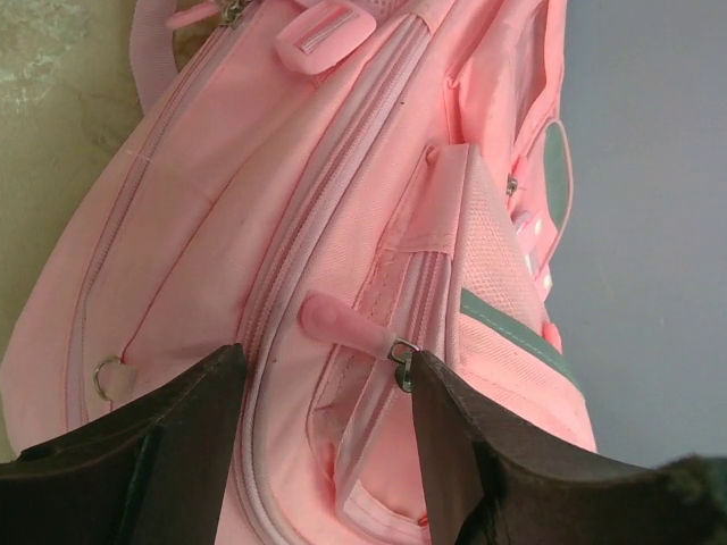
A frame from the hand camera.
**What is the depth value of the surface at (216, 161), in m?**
0.173

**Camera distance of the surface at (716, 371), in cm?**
57.2

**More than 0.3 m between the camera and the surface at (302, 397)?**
No

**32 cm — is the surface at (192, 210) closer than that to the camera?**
Yes

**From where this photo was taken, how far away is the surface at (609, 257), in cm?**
62.4

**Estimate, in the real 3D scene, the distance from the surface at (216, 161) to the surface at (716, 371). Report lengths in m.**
0.629

